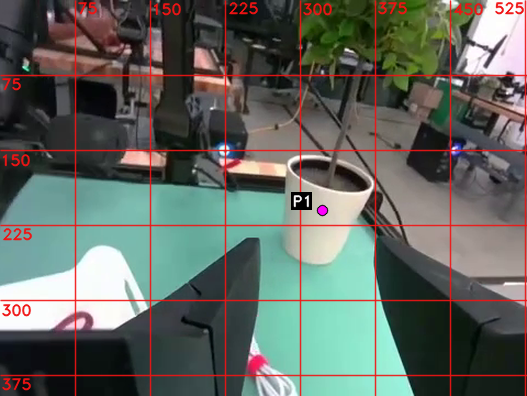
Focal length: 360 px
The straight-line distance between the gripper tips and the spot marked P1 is 40cm.
